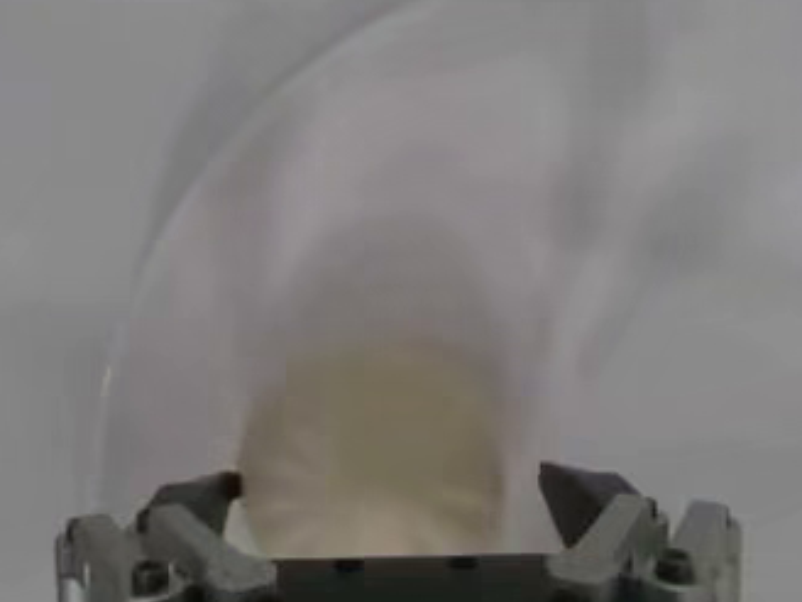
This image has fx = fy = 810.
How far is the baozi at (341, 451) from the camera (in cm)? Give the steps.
Physical size ~ 8.5 cm
Endpoints: (243, 451), (502, 451)
Size in the image = 502 - 243 = 259 px
Distance from the camera = focal length * physical size / size in the image = 810 * 8.5 / 259 = 26.6 cm
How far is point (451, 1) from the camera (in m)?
0.234
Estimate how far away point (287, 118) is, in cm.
23.6
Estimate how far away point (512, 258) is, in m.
0.255
